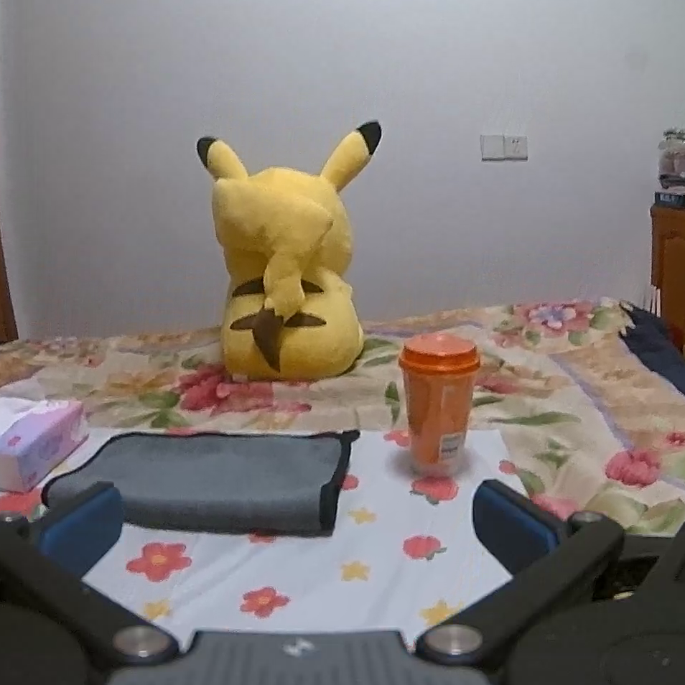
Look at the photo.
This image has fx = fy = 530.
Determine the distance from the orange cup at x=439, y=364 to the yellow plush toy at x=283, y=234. 39.2 centimeters
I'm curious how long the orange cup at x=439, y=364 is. 14.5 centimeters
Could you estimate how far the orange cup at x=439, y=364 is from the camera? 49.0 centimeters
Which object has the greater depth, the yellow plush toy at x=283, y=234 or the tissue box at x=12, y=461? the yellow plush toy
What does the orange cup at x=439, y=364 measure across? 6.5 centimeters
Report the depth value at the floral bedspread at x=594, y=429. 61.0 centimeters
